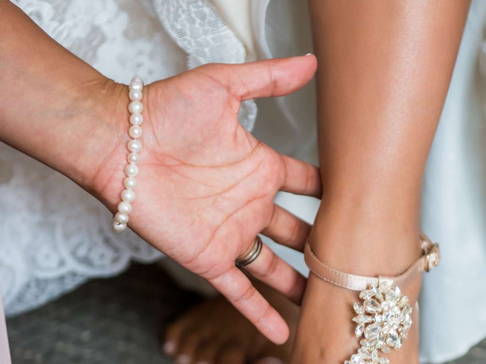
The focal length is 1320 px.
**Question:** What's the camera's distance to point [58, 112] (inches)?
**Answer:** It's about 24.2 inches away.

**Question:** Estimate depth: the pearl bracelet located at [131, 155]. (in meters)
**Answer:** It's 0.629 meters away.

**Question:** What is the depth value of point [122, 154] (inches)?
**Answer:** Somewhere near 24.7 inches.

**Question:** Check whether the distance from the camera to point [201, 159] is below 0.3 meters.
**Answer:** Nope

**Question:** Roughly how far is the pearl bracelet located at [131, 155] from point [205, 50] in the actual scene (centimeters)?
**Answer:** roughly 9.6 centimeters

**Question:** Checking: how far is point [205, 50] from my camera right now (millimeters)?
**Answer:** Approximately 694 millimeters.

